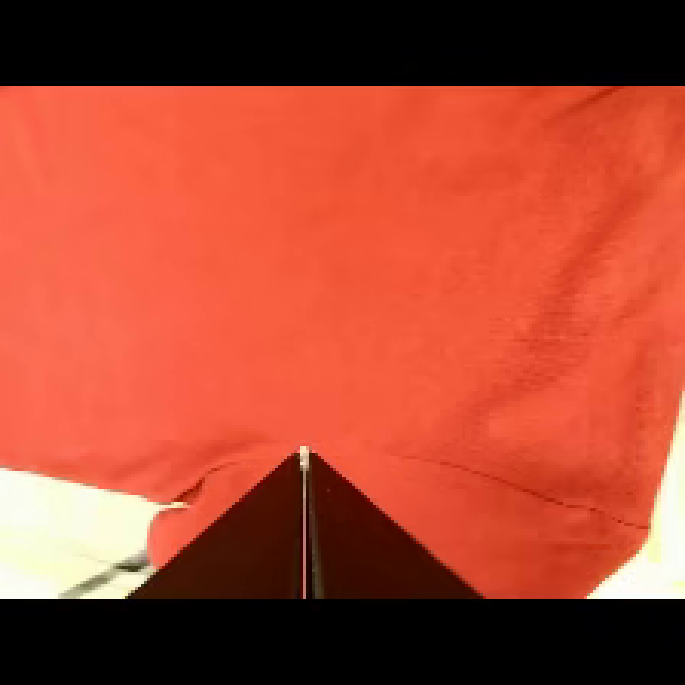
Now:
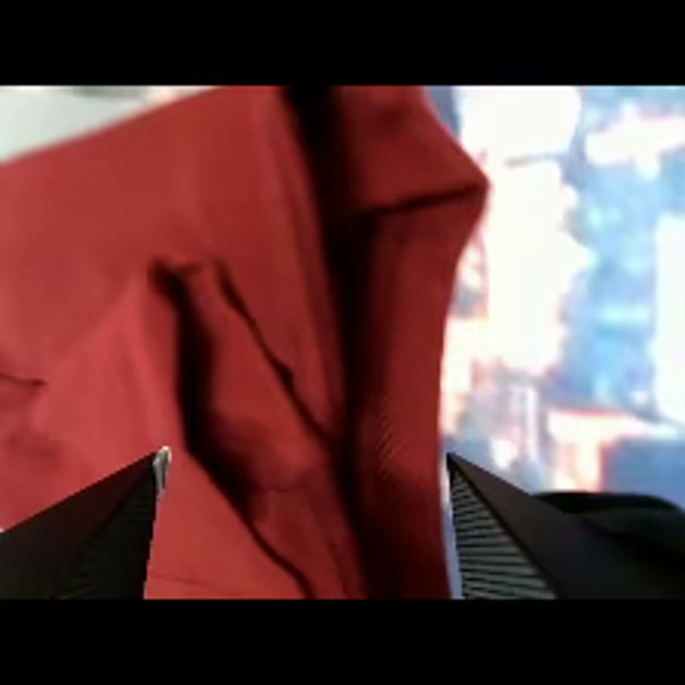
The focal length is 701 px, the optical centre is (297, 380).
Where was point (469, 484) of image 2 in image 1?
on the gripper
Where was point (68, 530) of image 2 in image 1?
on the gripper
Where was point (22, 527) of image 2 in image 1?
on the gripper
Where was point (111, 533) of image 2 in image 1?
on the gripper
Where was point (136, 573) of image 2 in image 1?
on the gripper
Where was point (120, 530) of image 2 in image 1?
on the gripper
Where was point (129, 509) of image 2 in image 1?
on the gripper
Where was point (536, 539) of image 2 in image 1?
on the gripper
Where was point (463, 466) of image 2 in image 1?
on the gripper
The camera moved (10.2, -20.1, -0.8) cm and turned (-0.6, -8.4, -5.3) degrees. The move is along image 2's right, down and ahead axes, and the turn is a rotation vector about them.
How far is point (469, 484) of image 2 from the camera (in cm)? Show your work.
Same point in image 1: it moves with the camera, so can't triangulate
Estimated depth ≈ 17.9 cm
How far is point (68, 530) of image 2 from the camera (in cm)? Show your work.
Same point in image 1: it moves with the camera, so can't triangulate
Estimated depth ≈ 14.5 cm
